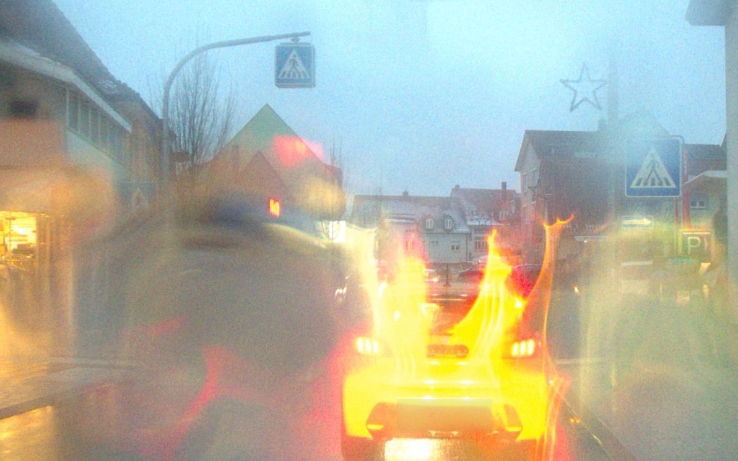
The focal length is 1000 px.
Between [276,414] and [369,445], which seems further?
[276,414]

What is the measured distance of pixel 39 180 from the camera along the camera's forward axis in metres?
26.3

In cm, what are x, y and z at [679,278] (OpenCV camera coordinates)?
(755, 109, 2378)

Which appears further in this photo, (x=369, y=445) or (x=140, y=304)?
(x=140, y=304)

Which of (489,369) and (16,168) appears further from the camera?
(16,168)

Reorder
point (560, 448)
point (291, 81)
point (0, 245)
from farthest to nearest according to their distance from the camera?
1. point (0, 245)
2. point (291, 81)
3. point (560, 448)

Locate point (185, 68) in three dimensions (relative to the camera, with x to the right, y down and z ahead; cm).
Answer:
(-357, -301, 2011)

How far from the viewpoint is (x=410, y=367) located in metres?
7.64

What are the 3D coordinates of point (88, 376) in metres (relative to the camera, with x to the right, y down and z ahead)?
(-4.38, 2.20, 16.08)

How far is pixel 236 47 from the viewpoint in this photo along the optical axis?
20.1 m

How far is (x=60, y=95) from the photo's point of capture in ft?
100

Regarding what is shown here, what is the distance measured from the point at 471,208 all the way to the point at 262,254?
37784 mm

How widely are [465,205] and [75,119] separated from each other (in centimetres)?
2736

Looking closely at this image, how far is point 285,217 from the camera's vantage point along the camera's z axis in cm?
4884

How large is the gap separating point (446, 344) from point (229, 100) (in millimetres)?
13550

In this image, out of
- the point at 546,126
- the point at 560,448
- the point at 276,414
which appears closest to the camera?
the point at 560,448

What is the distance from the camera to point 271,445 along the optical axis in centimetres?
897

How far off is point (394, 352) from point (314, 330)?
98.0ft

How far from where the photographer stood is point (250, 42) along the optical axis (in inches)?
790

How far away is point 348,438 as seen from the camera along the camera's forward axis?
762cm

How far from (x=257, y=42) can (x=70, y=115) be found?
28.9 feet

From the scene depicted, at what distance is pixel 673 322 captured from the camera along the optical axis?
23.9 m

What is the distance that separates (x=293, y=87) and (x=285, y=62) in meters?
0.47
